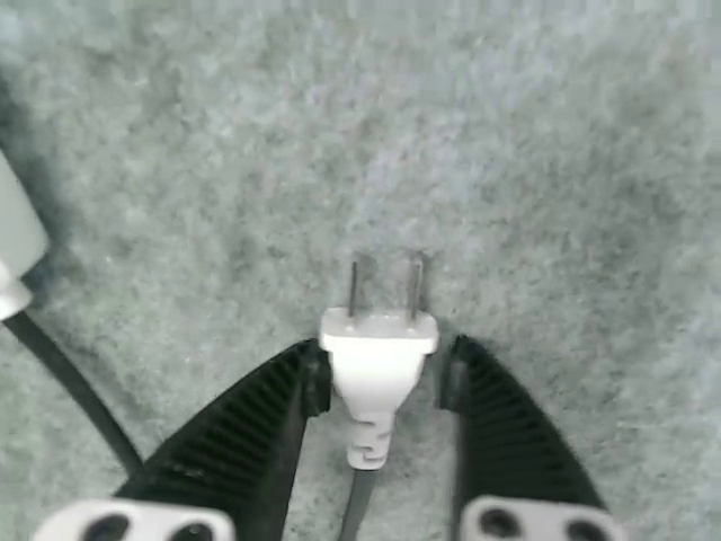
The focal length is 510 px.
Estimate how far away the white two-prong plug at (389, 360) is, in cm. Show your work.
Real size ≈ 2.4 cm
Endpoints: (333, 373), (435, 350)
Size in the image = sqrt((435 - 333)^2 + (373 - 350)^2) = 105 px
Depth = focal length * real size / size in the image = 510 * 2.4 / 105 = 11.7 cm
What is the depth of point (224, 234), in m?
0.11
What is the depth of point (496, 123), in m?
0.11
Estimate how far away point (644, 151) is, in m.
0.11
